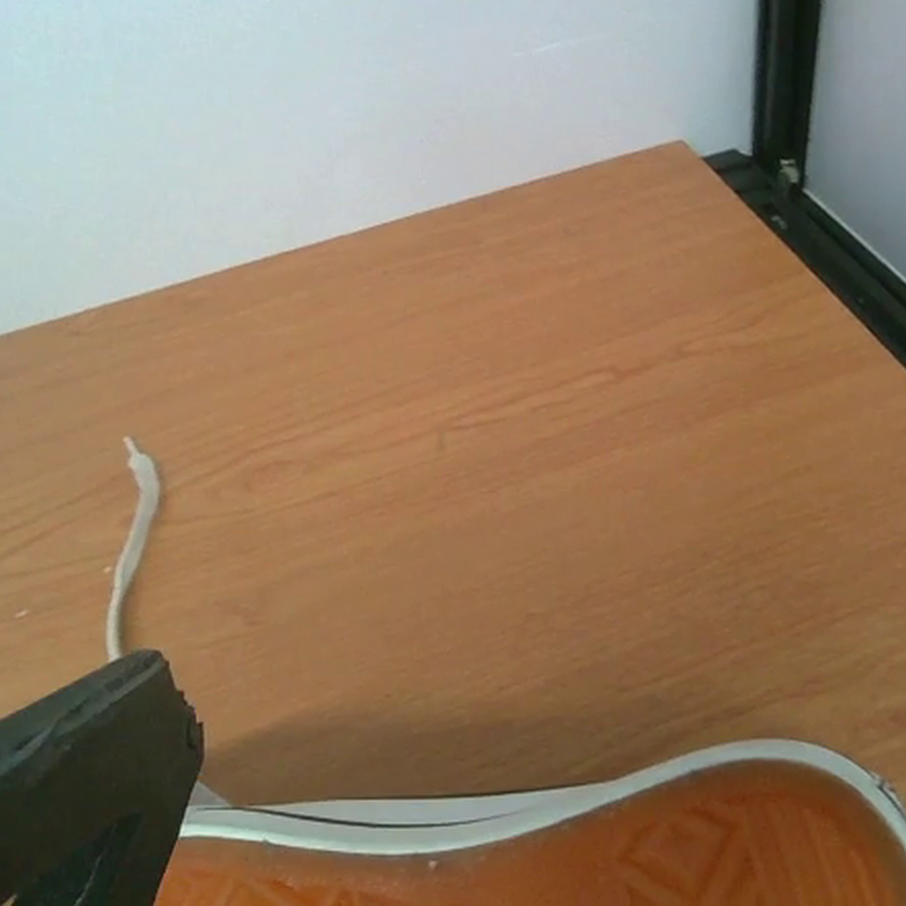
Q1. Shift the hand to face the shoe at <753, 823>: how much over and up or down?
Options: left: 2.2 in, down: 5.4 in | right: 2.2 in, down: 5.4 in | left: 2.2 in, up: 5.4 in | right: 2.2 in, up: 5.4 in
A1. right: 2.2 in, down: 5.4 in

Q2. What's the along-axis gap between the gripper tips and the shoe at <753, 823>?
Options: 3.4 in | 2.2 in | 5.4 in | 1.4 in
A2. 3.4 in

